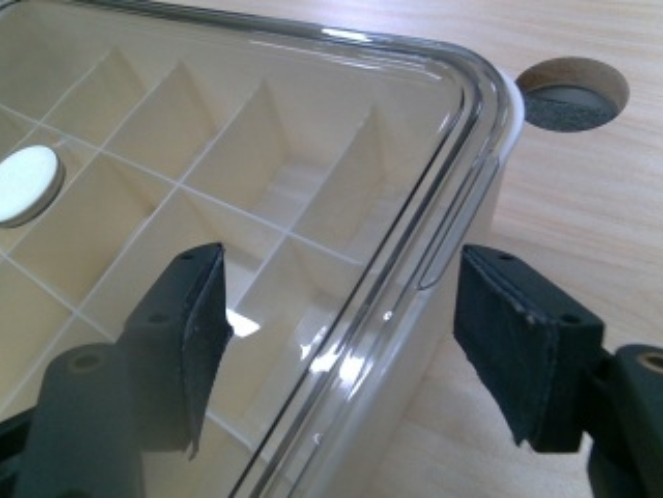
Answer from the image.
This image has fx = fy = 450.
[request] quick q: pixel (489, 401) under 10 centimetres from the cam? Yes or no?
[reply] no
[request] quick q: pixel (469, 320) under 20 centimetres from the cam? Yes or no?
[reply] yes
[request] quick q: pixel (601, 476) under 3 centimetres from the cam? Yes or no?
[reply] no
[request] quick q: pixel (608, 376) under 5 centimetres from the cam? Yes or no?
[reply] no
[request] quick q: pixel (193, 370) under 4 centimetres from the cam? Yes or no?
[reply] no
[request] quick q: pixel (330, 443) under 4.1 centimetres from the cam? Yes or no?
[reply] no
